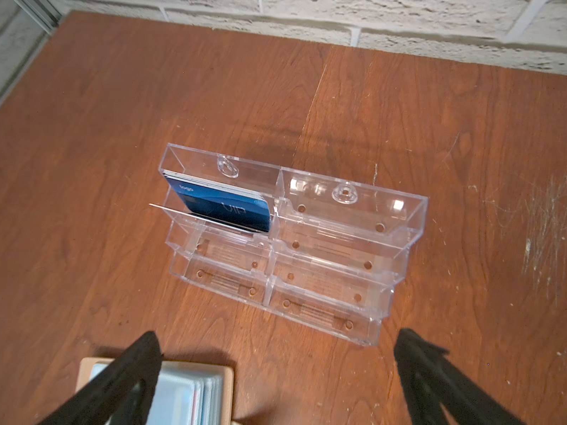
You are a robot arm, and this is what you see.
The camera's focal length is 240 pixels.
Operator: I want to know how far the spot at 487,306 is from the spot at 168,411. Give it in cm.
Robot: 29.5
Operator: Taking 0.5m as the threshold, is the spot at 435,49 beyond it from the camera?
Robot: no
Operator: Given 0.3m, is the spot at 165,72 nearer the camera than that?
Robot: no
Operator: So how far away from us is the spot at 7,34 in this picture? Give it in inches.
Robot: 16.6
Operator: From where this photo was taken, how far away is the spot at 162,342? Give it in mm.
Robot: 246
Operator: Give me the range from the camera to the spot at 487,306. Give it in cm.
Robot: 22.0
